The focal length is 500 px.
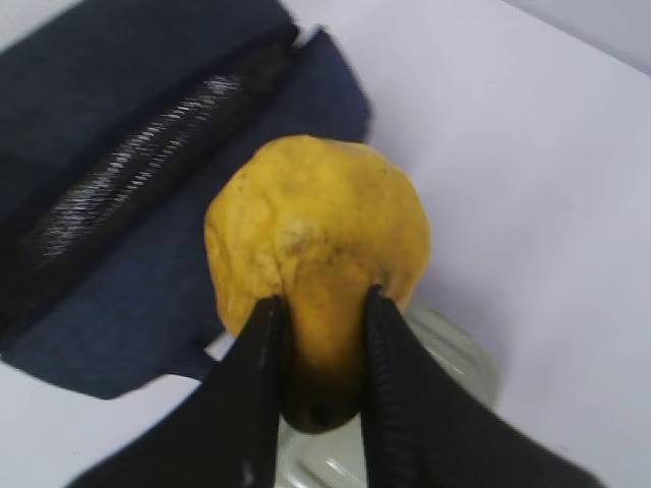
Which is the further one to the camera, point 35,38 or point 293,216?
point 35,38

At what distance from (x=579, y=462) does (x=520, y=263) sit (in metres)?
0.135

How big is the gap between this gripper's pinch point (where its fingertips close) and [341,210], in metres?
0.029

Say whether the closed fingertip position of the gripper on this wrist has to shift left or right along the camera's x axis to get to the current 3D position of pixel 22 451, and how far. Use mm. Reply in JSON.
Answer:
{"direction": "left", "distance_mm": 210}

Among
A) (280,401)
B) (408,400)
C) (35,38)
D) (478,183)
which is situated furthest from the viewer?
(478,183)

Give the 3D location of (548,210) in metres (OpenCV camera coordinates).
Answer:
(0.172, -0.011, 0.390)

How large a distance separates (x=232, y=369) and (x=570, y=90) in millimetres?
439

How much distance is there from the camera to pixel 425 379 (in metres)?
0.082

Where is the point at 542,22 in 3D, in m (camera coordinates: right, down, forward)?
(0.197, -0.186, 0.462)

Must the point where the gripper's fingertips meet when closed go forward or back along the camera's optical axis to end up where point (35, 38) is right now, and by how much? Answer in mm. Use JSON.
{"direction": "forward", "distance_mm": 176}

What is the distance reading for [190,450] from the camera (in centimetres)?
6.2

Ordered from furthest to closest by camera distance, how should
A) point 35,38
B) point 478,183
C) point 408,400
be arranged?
point 478,183 > point 35,38 > point 408,400

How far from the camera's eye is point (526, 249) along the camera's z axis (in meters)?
0.378

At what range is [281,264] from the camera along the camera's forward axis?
11.6 centimetres

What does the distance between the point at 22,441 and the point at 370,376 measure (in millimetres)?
360

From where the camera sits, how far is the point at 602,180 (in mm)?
399

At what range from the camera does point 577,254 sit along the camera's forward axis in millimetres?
374

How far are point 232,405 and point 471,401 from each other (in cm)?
3.5

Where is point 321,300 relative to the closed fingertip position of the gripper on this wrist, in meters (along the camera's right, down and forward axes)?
(0.000, -0.009, -0.013)

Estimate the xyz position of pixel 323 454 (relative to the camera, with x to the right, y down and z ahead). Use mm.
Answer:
(-2, 128, 280)

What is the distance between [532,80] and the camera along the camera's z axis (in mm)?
440

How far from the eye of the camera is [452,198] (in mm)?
398

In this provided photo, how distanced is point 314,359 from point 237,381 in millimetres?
27

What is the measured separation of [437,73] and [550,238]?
0.175 metres

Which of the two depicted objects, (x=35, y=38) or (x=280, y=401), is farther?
(x=35, y=38)

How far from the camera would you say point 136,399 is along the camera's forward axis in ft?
1.169

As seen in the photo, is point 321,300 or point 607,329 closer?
point 321,300
